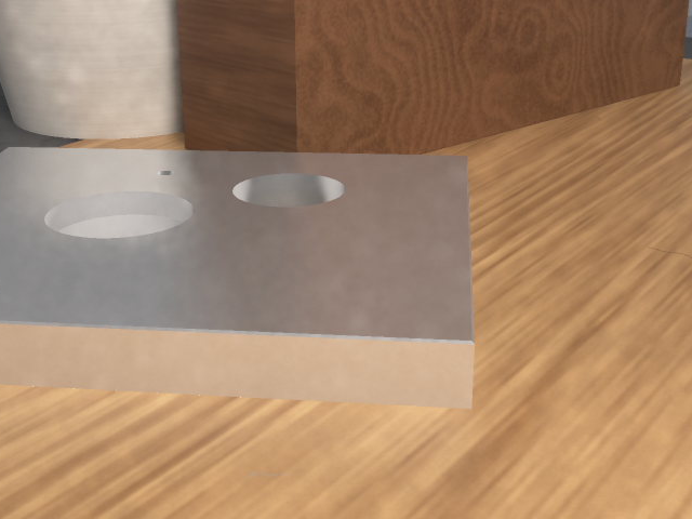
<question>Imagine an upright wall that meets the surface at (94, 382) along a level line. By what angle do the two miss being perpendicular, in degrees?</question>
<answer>90</answer>
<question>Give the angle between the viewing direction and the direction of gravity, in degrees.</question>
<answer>69</answer>
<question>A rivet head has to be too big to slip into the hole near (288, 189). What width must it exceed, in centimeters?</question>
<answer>3.2</answer>
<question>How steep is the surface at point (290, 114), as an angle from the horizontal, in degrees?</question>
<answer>90</answer>
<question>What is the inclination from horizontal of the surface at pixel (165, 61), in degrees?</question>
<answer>80</answer>
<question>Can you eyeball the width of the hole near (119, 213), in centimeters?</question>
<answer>4.0</answer>
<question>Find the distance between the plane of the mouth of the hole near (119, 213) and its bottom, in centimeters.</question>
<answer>0.7</answer>
